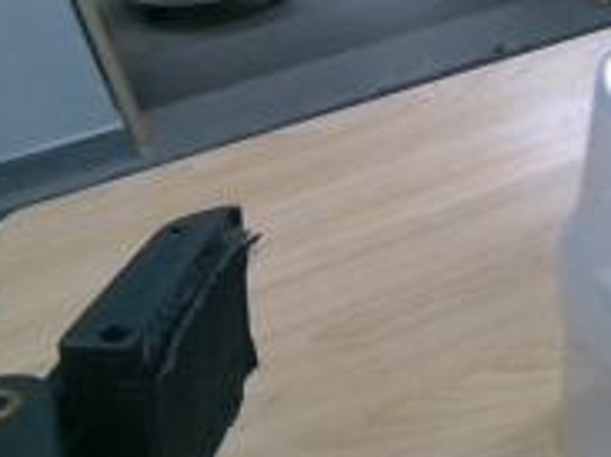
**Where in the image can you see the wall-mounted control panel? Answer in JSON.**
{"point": null}

